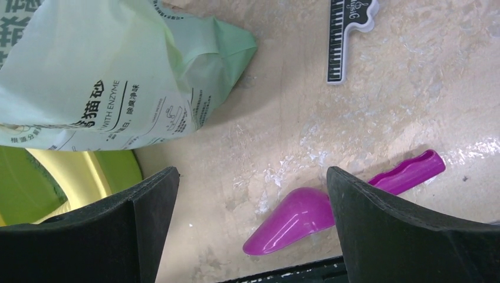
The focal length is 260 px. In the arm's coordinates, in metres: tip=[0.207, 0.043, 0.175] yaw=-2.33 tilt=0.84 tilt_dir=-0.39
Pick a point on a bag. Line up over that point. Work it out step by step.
Bag: at (118, 76)
Spot straight below the gripper: (306, 140)
Error right in the picture ≈ -0.077 m
Error up in the picture ≈ 0.056 m
Picture right, in the arm's axes = (cos(yaw), sin(yaw)) = (cos(-2.33), sin(-2.33)) = (-0.688, -0.725)
Picture up, in the arm's axes = (-sin(yaw), cos(yaw)) = (0.725, -0.688)
Move = error right · picture right + error up · picture up = -0.077 · (-0.688, -0.725) + 0.056 · (0.725, -0.688) = (0.094, 0.017) m
Target = tip + move = (0.207, 0.043) + (0.094, 0.017) = (0.301, 0.060) m
Distance to move = √(0.094² + 0.017²) = 0.096 m
Lined up before the move (within 0.02 m)? 0.096 ≥ 0.02, so no
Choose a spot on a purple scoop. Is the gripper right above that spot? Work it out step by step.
Purple scoop: at (301, 216)
Spot straight below the gripper: (306, 140)
Error right in the picture ≈ 0.007 m
Error up in the picture ≈ -0.072 m
Picture right, in the arm's axes = (cos(yaw), sin(yaw)) = (cos(-2.33), sin(-2.33)) = (-0.688, -0.725)
Picture up, in the arm's axes = (-sin(yaw), cos(yaw)) = (0.725, -0.688)
Move = error right · picture right + error up · picture up = 0.007 · (-0.688, -0.725) + (-0.072) · (0.725, -0.688) = (-0.057, 0.044) m
Target = tip + move = (0.207, 0.043) + (-0.057, 0.044) = (0.150, 0.087) m
Distance to move = √((-0.057)² + 0.044²) = 0.072 m
Lined up (within 0.02 m)? 0.072 ≥ 0.02, so no
